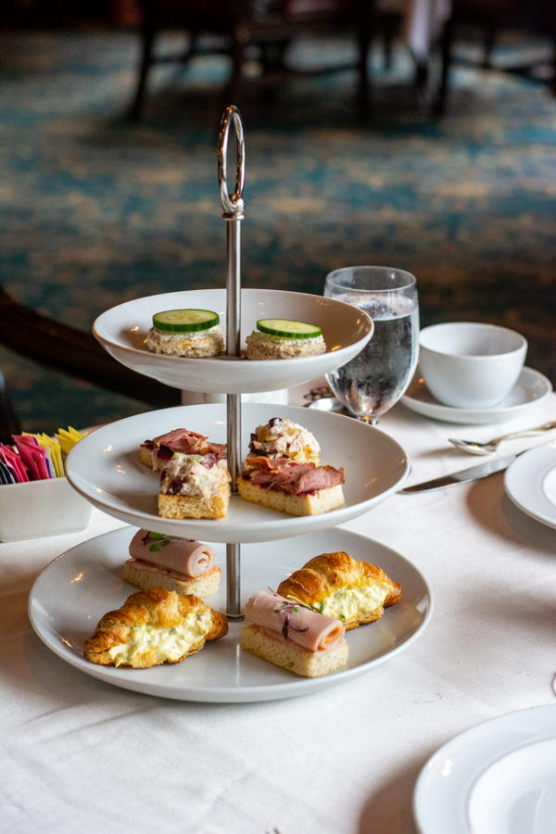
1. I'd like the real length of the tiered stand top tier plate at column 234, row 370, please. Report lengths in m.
0.165 m
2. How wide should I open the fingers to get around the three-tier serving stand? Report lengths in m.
0.210 m
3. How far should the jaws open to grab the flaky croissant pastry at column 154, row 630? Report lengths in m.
0.044 m
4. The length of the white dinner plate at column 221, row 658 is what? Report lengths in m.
0.257 m
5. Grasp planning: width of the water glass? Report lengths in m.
0.086 m
